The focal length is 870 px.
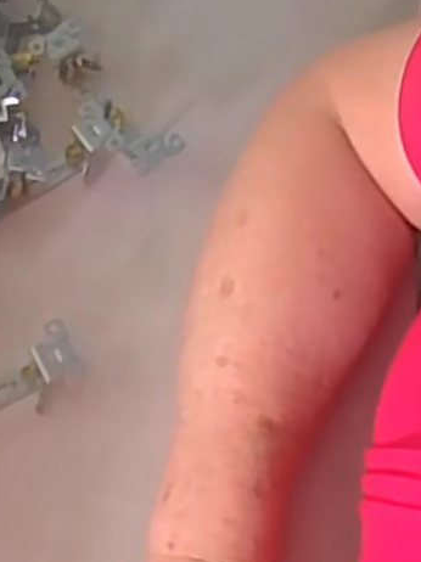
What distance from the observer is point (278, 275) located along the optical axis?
0.402m

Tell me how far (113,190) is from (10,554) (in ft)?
0.623

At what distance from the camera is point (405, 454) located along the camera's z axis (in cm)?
32.4

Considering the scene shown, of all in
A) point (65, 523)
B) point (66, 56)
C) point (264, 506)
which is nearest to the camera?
point (264, 506)

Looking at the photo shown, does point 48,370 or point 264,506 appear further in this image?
point 48,370

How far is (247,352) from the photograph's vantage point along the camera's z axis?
396 millimetres

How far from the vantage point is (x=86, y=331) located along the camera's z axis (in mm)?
447

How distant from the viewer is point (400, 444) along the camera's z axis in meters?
0.331

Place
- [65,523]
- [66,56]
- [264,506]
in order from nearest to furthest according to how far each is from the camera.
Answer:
[264,506] → [65,523] → [66,56]

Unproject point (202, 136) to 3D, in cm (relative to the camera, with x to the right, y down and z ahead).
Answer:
(-0.5, -8.3, 49.5)

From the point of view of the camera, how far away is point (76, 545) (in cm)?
41.2

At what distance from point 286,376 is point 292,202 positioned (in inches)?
3.13

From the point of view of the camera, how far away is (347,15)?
21.73 inches

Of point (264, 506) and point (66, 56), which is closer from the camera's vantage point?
point (264, 506)

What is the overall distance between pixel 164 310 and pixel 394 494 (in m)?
0.168

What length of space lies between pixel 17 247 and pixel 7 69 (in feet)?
0.328

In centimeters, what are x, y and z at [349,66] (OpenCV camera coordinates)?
(6.8, -10.5, 42.1)

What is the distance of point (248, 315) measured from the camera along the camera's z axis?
1.313ft

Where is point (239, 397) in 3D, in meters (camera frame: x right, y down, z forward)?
(0.012, 0.049, 0.390)

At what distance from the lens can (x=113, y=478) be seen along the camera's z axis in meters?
0.423

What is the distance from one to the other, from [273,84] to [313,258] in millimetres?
160

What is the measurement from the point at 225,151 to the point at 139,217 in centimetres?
6.6
